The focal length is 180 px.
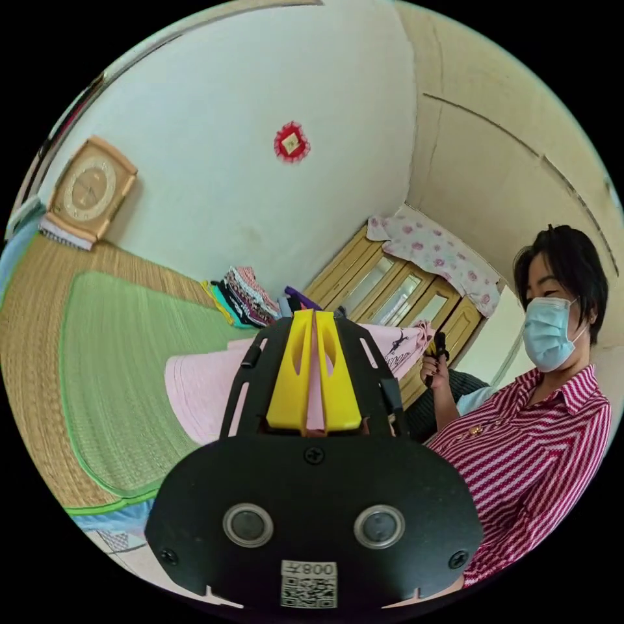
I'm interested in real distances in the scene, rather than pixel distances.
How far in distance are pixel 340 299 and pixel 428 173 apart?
6.969 ft

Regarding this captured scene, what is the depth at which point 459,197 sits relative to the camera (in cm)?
161.6

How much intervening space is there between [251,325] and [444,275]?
181.2cm

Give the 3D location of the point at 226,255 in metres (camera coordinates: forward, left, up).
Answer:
(1.074, 0.582, 0.406)

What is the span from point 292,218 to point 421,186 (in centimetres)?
219.1

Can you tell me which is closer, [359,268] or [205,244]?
[205,244]

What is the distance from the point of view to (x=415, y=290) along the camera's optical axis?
5.842 ft

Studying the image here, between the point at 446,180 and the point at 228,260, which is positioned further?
the point at 446,180

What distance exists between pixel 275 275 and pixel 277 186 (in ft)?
2.556

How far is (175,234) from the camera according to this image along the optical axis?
72.0 centimetres

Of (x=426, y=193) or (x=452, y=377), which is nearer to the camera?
(x=452, y=377)

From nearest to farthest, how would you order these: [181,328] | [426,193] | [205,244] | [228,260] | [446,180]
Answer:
1. [181,328]
2. [205,244]
3. [228,260]
4. [446,180]
5. [426,193]

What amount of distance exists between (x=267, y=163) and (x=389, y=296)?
1.629 m

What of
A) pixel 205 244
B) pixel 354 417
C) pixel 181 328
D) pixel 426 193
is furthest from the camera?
pixel 426 193

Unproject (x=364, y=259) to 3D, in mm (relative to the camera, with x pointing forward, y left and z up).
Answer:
(1968, -552, 666)

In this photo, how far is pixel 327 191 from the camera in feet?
4.215

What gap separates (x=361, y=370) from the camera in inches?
3.17

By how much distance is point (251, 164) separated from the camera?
747 mm

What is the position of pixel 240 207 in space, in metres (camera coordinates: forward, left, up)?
(0.907, 0.438, 0.645)

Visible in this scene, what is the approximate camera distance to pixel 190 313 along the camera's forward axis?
71.5 centimetres

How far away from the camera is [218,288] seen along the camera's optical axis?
3.333 ft

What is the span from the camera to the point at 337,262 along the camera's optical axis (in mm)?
2058

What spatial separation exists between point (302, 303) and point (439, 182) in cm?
242.0
